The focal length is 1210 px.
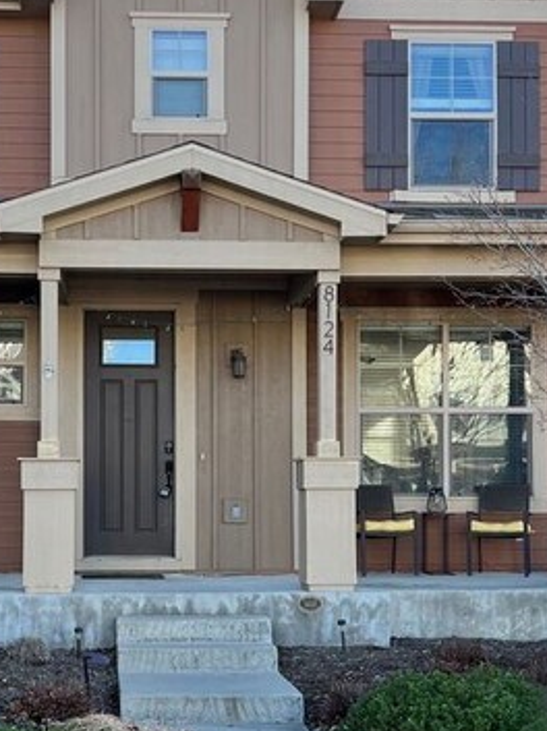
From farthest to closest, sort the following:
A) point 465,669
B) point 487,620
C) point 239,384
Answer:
1. point 239,384
2. point 487,620
3. point 465,669

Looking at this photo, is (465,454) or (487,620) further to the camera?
(465,454)

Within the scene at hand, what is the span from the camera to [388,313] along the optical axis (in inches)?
454

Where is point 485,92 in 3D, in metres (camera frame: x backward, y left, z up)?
(-11.77, -1.97, 2.55)

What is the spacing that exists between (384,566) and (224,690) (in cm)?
410

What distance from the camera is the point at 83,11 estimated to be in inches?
441

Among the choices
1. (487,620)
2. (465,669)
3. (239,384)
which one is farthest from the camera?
(239,384)

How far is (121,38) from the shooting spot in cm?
1126

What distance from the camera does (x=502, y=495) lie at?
37.0 feet

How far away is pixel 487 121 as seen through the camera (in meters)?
11.7

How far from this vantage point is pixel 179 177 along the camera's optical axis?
967 cm

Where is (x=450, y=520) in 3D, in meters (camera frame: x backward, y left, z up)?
(-11.43, -1.65, -1.47)

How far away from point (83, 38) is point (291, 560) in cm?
516

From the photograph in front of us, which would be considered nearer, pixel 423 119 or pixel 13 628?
pixel 13 628

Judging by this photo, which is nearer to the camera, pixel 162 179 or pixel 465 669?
pixel 465 669

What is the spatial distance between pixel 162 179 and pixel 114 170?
38cm

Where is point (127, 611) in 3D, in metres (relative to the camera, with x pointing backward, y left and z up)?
(-8.99, 1.11, -1.87)

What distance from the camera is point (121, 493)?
1101 centimetres

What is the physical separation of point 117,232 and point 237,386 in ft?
7.09

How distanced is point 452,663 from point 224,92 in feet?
19.1

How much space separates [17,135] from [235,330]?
2704 mm

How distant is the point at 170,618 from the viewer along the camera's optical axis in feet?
29.4

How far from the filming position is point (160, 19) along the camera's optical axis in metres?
11.3
